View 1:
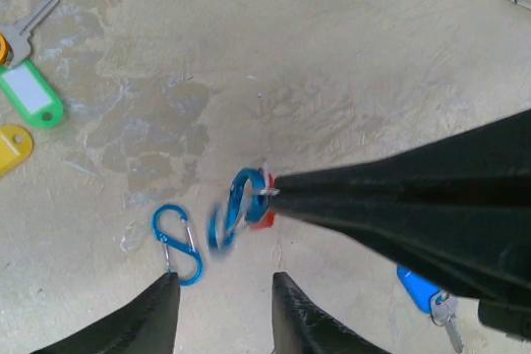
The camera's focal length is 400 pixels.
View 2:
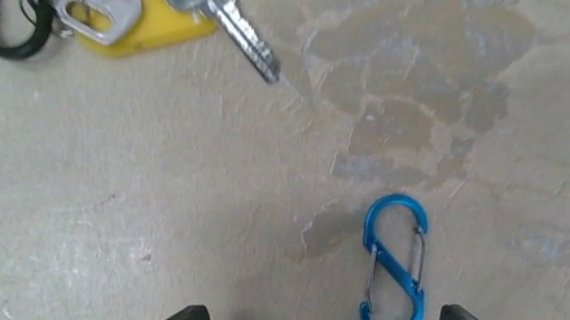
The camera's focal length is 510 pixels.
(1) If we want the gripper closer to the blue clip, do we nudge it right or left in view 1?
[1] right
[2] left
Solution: 2
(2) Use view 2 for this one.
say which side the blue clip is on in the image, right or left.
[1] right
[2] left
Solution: 1
